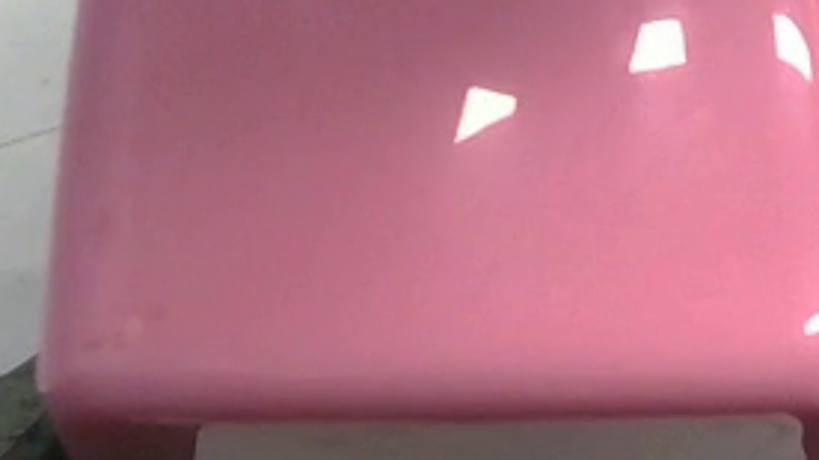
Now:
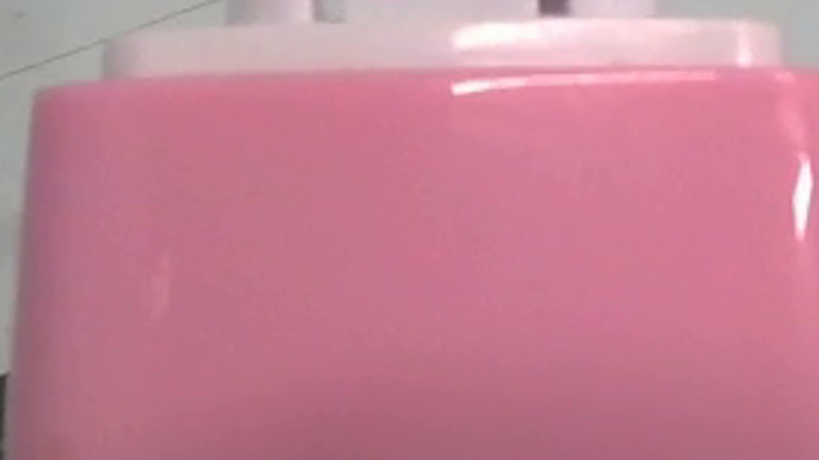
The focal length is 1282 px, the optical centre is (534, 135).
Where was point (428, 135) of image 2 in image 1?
moved
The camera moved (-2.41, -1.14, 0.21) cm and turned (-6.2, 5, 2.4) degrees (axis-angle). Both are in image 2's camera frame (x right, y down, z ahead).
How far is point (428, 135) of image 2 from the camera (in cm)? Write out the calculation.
Match in image 1: it moved, so can't triangulate
Depth ~ 8.2 cm
